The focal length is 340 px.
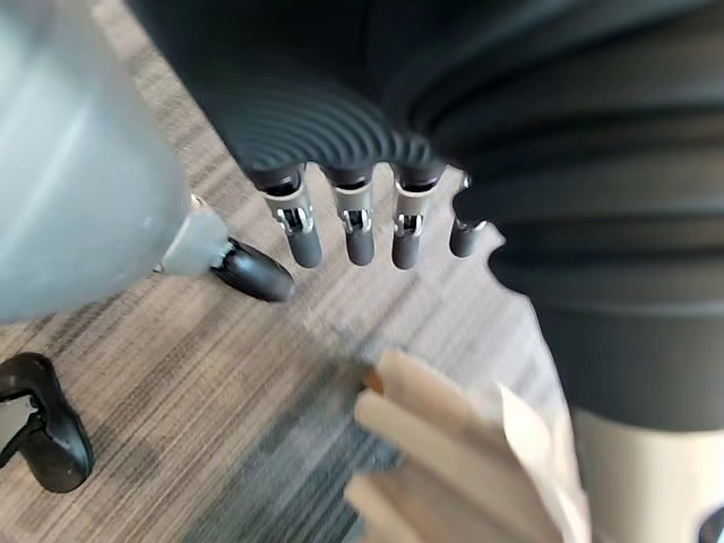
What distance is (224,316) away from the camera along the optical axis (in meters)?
0.509

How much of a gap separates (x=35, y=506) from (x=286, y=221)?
1.951 ft

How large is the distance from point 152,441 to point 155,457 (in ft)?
0.078

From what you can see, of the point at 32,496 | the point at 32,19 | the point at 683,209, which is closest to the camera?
the point at 683,209

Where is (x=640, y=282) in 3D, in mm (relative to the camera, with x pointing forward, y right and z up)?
(54, 43, 0)

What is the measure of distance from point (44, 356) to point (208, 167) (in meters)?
0.325

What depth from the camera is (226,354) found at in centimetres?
51.1

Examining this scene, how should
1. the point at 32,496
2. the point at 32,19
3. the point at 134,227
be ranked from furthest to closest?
the point at 32,496 > the point at 134,227 > the point at 32,19

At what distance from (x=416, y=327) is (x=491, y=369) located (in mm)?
179

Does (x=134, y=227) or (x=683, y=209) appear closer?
(x=683, y=209)

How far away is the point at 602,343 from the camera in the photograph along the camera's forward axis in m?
0.063

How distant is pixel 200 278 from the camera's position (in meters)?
0.498

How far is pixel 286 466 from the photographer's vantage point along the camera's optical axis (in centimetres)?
54.0

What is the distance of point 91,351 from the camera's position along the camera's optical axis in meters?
0.456

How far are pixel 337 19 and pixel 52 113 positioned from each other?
127 mm

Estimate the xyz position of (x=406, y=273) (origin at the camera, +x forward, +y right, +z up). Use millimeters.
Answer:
(610, 63, 17)

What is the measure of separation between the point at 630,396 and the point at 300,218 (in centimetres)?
12.3

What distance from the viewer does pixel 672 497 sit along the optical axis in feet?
0.223

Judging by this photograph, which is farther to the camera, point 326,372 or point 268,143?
point 326,372

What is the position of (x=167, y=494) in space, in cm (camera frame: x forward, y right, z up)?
(49.0, -29.1, -30.3)

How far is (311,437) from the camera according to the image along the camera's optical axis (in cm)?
55.1

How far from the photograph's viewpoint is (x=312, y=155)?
0.293 ft

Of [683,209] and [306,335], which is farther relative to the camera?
[306,335]
